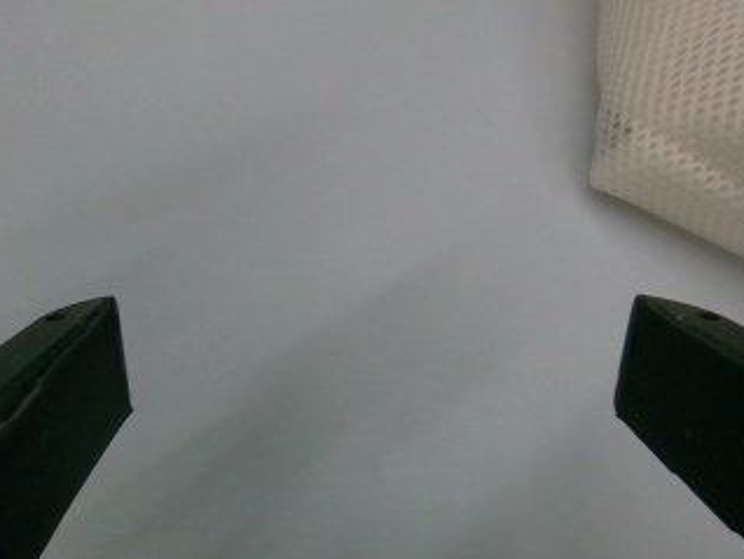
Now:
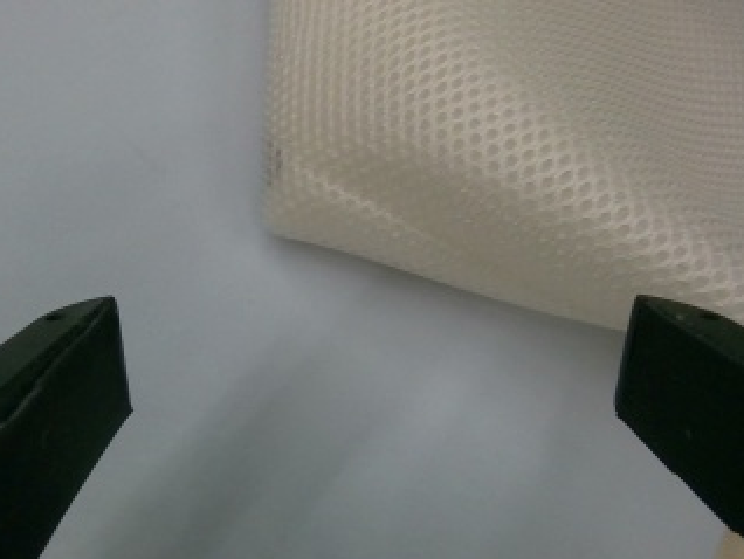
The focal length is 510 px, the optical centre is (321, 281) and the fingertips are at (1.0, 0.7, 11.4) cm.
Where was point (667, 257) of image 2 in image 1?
out of view
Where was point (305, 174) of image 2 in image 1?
[655, 142]
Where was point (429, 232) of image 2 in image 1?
out of view
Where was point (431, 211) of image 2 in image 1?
out of view
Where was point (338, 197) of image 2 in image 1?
[683, 165]
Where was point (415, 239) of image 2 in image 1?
out of view
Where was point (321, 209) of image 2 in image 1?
[665, 174]
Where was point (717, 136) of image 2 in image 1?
out of view
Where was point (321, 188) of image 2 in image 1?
[670, 155]
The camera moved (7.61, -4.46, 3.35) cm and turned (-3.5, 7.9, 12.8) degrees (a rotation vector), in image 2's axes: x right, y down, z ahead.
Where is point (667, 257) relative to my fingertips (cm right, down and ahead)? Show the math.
Match in image 1: out of view, so can't triangulate
Estimated depth: about 12.5 cm
Right of the camera = (x - centre x) * depth / focal length = (667 - 321) * 12.5 / 510 = 8.5 cm
Down from the camera = (y - centre y) * depth / focal length = (257 - 281) * 12.5 / 510 = -0.6 cm
From the fingertips = (right, down, depth) - fingertips = (8.5, -0.6, 12.5) - (1.0, 0.7, 11.4) = (7.5, -1.3, 1.1) cm
Is that point where the fingertips would close? no
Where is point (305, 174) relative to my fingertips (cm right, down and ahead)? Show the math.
Match in image 1: (655, 142)
Lens distortion: small
With the camera's turn undone = (655, 142) rotated by (3.5, -7.9, -12.8) degrees = (530, 59)
Disparity in x = 530 - 305 = 225 px
Pixels from centre = 530 - 321 = 209 px
Depth = (focal length * move right - pixels from centre * move ahead) / disparity = (510 * 7.61 - 209 * 3.35) / 225 = (3881.1 - 700.15) / 225 = 3180.95 / 225 = 14.1 cm
Right of the camera = (x - centre x) * depth / focal length = (305 - 321) * 14.1 / 510 = -0.4 cm
Down from the camera = (y - centre y) * depth / focal length = (174 - 281) * 14.1 / 510 = -3.0 cm
From the fingertips = (right, down, depth) - fingertips = (-0.4, -3.0, 14.1) - (1.0, 0.7, 11.4) = (-1.4, -3.7, 2.7) cm
Is that point where the fingertips would close? no
